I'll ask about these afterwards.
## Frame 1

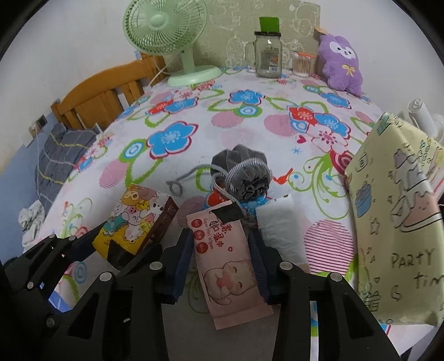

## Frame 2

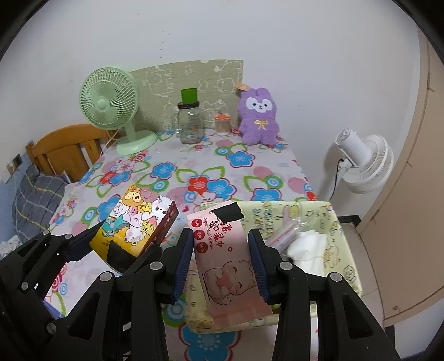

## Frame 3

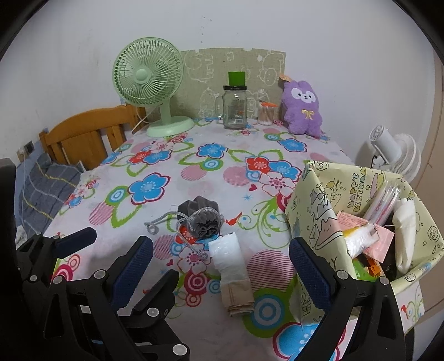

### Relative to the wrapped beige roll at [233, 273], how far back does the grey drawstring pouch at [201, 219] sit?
34 millimetres

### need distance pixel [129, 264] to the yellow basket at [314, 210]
149 millimetres

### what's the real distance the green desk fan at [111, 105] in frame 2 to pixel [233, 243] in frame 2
505 millimetres

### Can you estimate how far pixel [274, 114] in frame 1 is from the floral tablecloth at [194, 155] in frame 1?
155 millimetres

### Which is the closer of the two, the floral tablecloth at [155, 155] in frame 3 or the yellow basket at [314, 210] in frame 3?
The yellow basket

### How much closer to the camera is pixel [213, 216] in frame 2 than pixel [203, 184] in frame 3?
174 millimetres

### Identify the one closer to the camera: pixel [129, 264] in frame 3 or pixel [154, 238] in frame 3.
Pixel [129, 264] in frame 3

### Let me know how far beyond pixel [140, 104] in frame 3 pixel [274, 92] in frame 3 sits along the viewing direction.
126 millimetres

